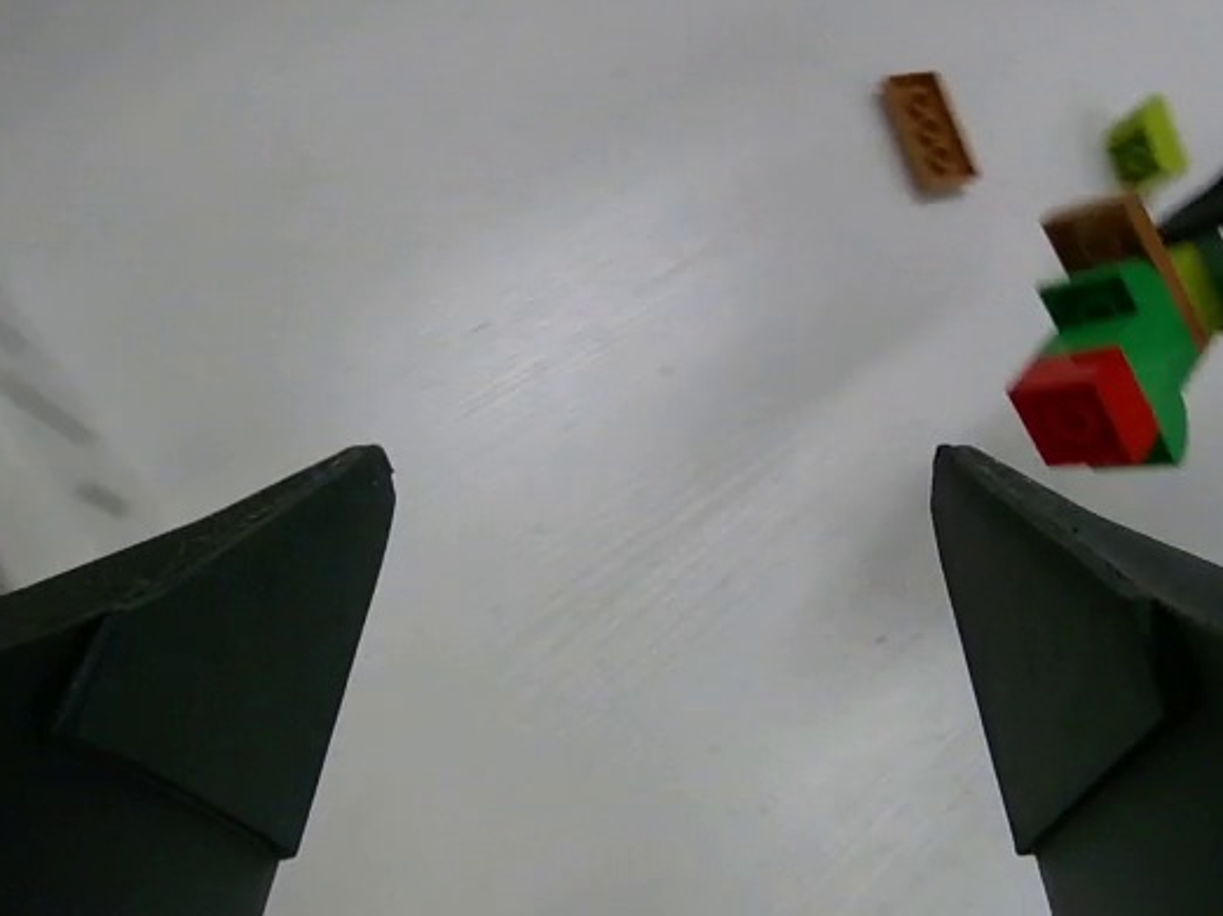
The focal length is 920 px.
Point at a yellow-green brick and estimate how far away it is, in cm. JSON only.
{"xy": [1144, 144], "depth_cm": 49.7}
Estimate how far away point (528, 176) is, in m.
0.41
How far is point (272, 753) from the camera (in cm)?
11.1
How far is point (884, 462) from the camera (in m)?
0.42
